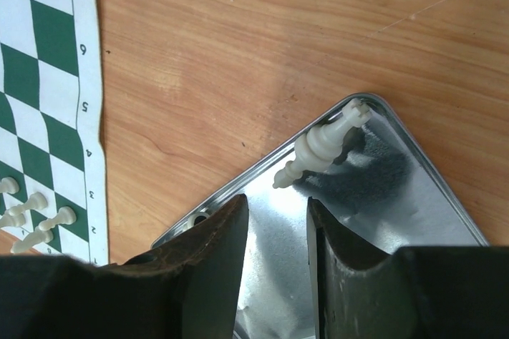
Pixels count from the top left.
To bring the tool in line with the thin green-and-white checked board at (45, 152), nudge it left.
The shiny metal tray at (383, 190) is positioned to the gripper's right.
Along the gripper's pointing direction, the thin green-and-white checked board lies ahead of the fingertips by 8.0cm.
